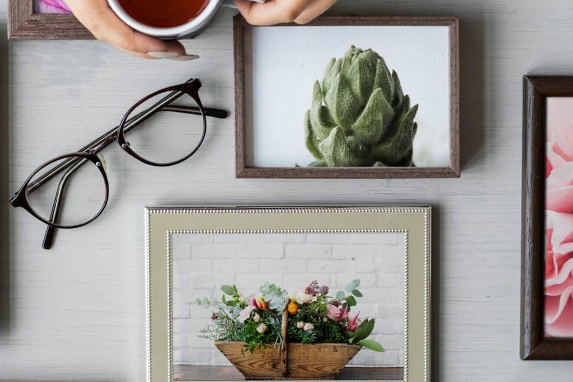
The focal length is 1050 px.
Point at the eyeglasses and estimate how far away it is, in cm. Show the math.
Location: (139, 137)
Edges: (31, 214), (201, 103)
Span in pixels = √((201 - 31)² + (214 - 103)²) = 203 px
Actual span ≈ 13.4 cm
Depth = focal length · actual span / span in pixels = 1050 · 13.4 / 203 = 69.3 cm
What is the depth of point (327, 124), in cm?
68.1
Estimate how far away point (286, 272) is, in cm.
69.2
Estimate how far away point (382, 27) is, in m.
0.677
